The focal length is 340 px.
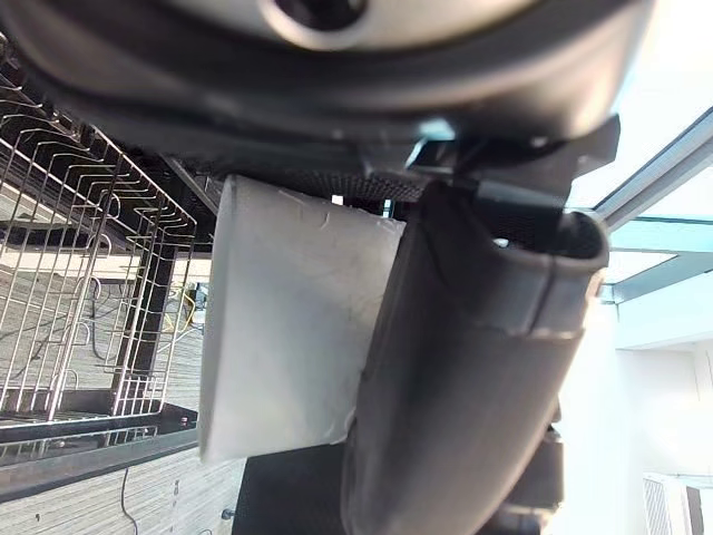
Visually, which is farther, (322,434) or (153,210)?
(153,210)

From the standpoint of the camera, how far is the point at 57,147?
0.381 meters

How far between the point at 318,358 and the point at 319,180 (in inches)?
1.78

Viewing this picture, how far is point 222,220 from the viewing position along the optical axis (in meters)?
0.084

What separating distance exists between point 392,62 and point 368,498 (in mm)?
76

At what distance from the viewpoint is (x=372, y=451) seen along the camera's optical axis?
65 mm

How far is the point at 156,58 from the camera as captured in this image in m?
0.042

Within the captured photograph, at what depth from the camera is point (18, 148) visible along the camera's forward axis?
363 millimetres

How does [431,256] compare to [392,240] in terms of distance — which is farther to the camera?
[392,240]

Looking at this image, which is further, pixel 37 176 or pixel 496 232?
pixel 37 176

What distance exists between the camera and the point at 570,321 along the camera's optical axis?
2.01 inches

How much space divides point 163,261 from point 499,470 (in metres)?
0.689

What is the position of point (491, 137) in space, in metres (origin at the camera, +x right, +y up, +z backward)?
(0.018, 0.021, -0.051)

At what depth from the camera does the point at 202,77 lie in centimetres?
4.3

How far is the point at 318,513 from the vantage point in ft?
0.307

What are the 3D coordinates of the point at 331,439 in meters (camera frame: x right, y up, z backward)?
(-0.011, -0.043, -0.091)

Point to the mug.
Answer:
(290, 323)

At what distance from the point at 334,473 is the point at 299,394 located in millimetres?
27
